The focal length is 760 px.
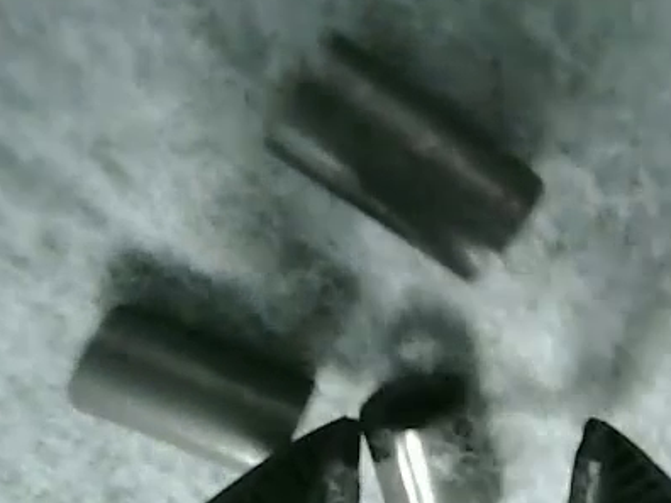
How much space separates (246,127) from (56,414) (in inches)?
2.52

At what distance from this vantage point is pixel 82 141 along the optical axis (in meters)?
0.12

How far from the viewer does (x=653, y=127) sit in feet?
0.34

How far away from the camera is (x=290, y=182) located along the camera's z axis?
0.12 metres

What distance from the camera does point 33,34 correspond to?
116mm

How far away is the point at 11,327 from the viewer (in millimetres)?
135

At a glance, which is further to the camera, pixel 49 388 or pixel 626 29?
pixel 49 388

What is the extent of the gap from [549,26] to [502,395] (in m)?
0.06

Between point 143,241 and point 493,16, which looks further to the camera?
point 143,241

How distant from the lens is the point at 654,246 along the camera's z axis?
111 mm

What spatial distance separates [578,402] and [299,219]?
55 mm

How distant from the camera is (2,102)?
0.395ft

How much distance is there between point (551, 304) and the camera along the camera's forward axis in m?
0.12

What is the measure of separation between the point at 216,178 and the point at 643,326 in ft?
0.23

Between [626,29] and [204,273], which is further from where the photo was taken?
[204,273]

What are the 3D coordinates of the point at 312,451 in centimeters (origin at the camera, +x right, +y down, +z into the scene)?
(-0.3, 2.9, 11.2)

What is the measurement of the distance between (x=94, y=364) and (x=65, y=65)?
0.04 m

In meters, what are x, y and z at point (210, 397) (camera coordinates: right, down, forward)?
(-0.019, 0.022, 0.119)

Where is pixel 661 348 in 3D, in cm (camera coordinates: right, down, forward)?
(5.2, 1.5, 11.7)

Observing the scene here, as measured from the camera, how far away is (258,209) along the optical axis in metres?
0.12

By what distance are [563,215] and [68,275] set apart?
0.08 meters
